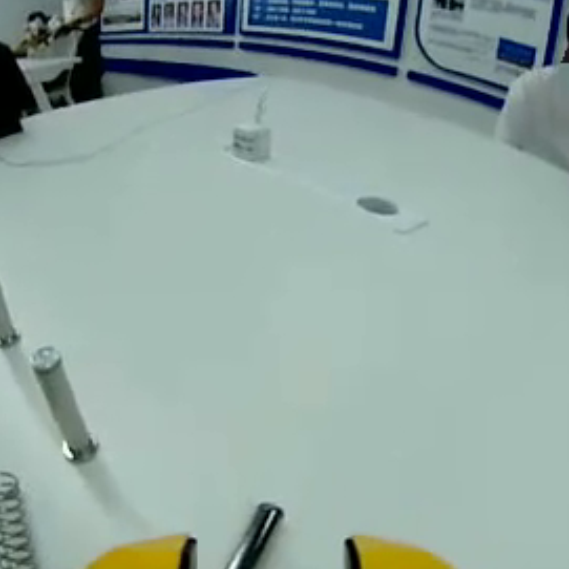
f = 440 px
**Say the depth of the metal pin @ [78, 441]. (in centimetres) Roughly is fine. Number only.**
17

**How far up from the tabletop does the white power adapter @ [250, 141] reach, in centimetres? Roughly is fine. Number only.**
4

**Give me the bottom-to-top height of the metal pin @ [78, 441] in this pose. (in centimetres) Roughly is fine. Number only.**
6

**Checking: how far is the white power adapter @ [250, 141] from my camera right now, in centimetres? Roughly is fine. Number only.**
46

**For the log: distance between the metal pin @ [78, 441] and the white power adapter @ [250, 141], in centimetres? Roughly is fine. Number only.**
39

